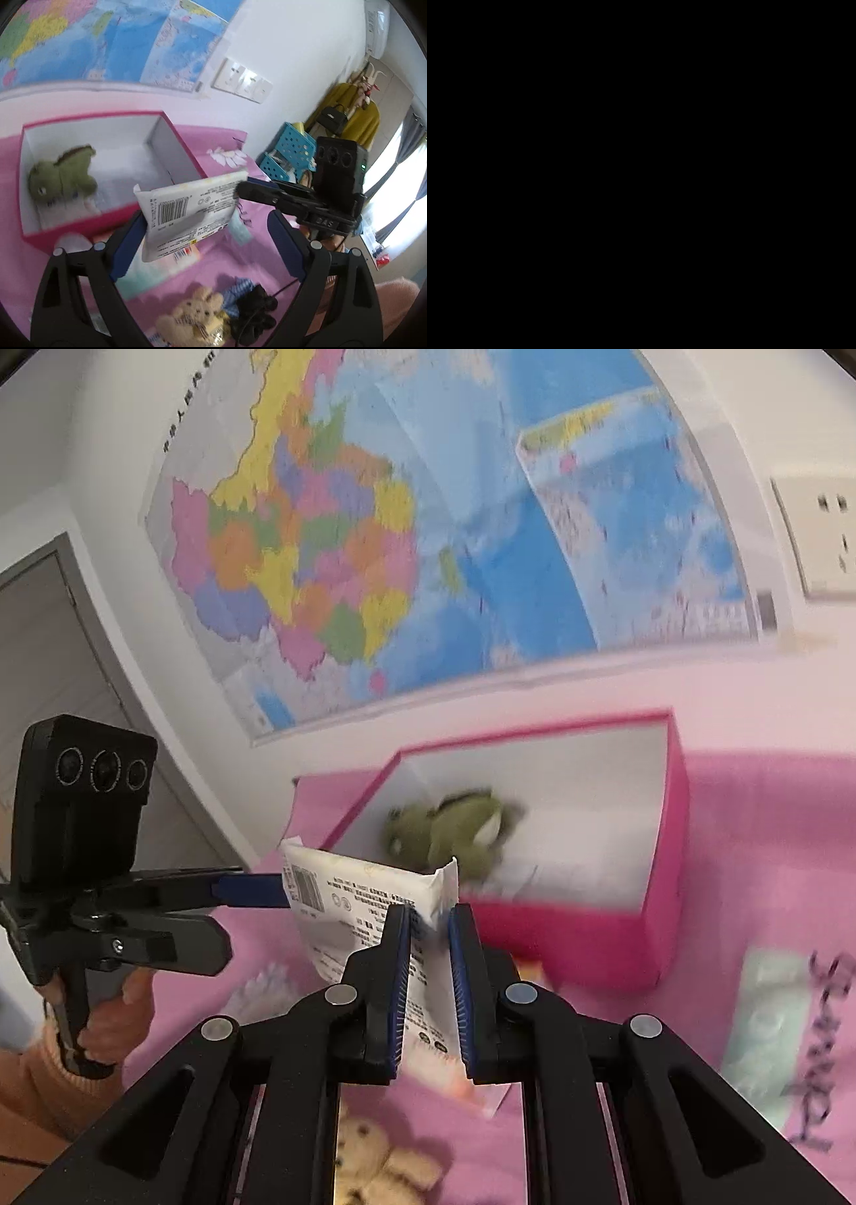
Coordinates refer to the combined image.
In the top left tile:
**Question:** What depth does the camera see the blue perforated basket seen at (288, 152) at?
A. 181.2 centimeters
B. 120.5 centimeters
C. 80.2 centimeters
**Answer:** C

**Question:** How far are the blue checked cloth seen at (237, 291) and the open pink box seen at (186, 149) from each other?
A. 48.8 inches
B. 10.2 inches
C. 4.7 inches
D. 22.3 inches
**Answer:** B

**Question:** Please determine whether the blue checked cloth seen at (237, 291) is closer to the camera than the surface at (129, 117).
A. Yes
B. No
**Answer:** A

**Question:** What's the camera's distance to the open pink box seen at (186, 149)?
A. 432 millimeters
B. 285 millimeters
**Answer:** B

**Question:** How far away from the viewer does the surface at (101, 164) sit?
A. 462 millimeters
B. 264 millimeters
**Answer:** B

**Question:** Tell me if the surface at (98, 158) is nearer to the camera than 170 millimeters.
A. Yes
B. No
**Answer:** B

